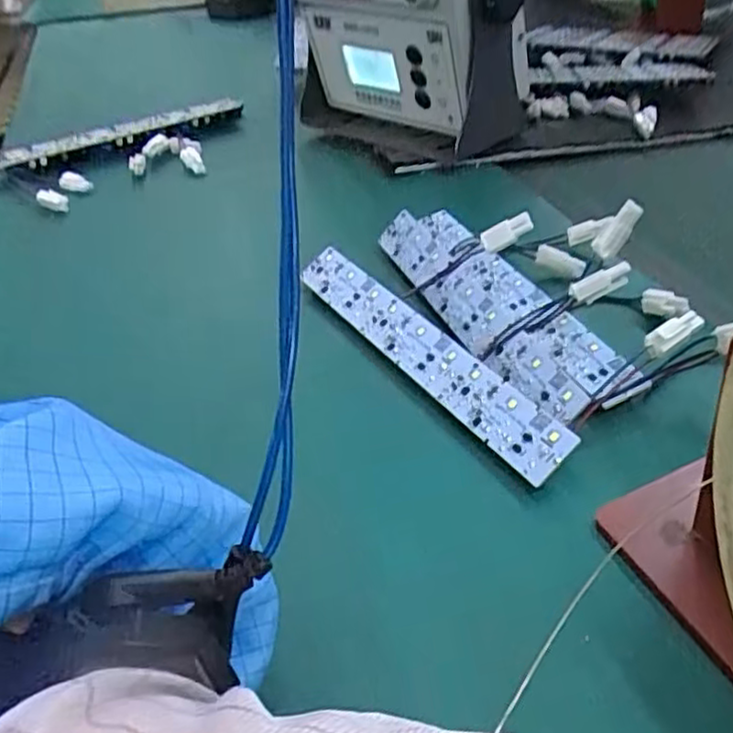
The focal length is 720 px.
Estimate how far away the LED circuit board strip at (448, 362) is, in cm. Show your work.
Endpoints: (320, 255), (560, 465)
Actual span ≈ 14.3 cm
Span in the image = √((560 − 320)² + (465 − 255)²) = 319 px
Distance from the camera = focal length × actual span ÷ span in the image = 720 × 14.3 ÷ 319 = 32.3 cm
